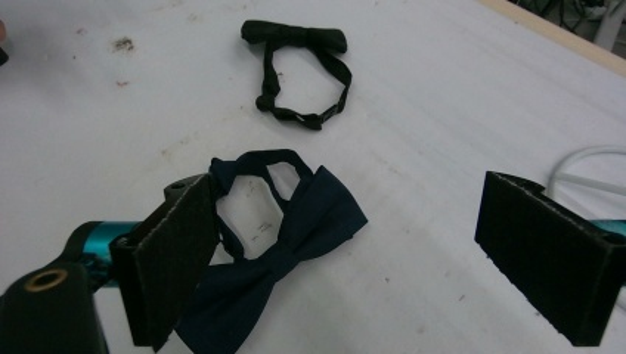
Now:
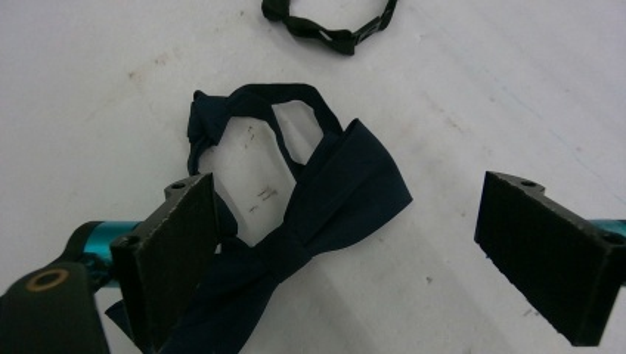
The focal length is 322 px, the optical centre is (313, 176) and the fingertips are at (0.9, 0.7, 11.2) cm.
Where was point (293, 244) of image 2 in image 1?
[284, 252]
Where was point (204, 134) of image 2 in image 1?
[219, 186]
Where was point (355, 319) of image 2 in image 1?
[334, 312]
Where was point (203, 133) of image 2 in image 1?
[217, 187]
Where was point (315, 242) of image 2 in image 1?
[300, 250]
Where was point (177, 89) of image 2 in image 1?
[197, 160]
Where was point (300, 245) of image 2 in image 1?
[289, 252]
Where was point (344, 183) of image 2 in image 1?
[317, 209]
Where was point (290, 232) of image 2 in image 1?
[282, 243]
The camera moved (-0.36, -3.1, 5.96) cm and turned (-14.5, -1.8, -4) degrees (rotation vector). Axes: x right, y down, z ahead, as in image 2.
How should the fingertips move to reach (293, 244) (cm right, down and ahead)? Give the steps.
Same point in image 1: (284, 252)
Lens distortion: small
Corrected for the turn = (284, 252) rotated by (14.5, 1.8, 4) degrees = (293, 167)
Shift in y = 167 - 244 = -77 px
Pixels from centre = 167 - 176 = -9 px
Depth = (focal length · move down - pixels from centre · move ahead) / shift = (322 · (-3.1) - (-9) · 5.96) / (-77) = (-998.2 - (-53.64)) / (-77) = -944.56 / (-77) = 12.3 cm
Right of the camera = (x - centre x) · depth / focal length = (293 - 313) · 12.3 / 322 = -0.8 cm
Down from the camera = (y - centre y) · depth / focal length = (244 - 176) · 12.3 / 322 = 2.6 cm
Offset = (right, down, depth) - fingertips = (-0.8, 2.6, 12.3) - (0.9, 0.7, 11.2) = (-1.7, 1.9, 1.1) cm
If I closed now, would that point be between the fingertips? no
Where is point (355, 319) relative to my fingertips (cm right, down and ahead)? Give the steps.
Same point in image 1: (334, 312)
Lens distortion: small
Corrected for the turn = (334, 312) rotated by (14.5, 1.8, 4) degrees = (336, 225)
Shift in y = 225 - 319 = -94 px
Pixels from centre = 225 - 176 = 49 px
Depth = (focal length · move down - pixels from centre · move ahead) / shift = (322 · (-3.1) - 49 · 5.96) / (-94) = (-998.2 - 292.04) / (-94) = -1290.24 / (-94) = 13.7 cm
Right of the camera = (x - centre x) · depth / focal length = (355 - 313) · 13.7 / 322 = 1.8 cm
Down from the camera = (y - centre y) · depth / focal length = (319 - 176) · 13.7 / 322 = 6.1 cm
Offset = (right, down, depth) - fingertips = (1.8, 6.1, 13.7) - (0.9, 0.7, 11.2) = (0.9, 5.4, 2.5) cm
If I closed now, would that point be between the fingertips? no
